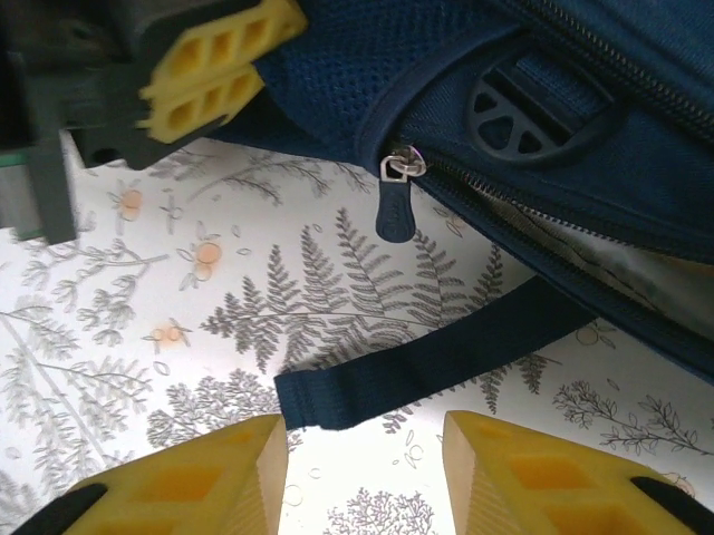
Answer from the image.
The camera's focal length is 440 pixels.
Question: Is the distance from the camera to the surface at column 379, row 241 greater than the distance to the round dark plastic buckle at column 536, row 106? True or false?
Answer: true

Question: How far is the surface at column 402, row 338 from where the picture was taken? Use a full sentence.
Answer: The z-distance from the camera to the surface at column 402, row 338 is 195 mm.

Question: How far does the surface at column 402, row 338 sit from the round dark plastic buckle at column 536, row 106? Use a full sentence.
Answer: The estimated distance from the surface at column 402, row 338 to the round dark plastic buckle at column 536, row 106 is 111 mm.

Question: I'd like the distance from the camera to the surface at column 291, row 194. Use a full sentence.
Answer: By my estimate, the surface at column 291, row 194 is 219 mm from the camera.

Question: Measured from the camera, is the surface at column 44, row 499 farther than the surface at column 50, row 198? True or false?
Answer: true

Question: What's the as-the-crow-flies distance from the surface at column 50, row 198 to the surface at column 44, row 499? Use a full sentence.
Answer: The vector from the surface at column 50, row 198 to the surface at column 44, row 499 has a length of 182 mm.

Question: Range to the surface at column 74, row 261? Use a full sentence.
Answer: The camera is separated from the surface at column 74, row 261 by 235 mm.

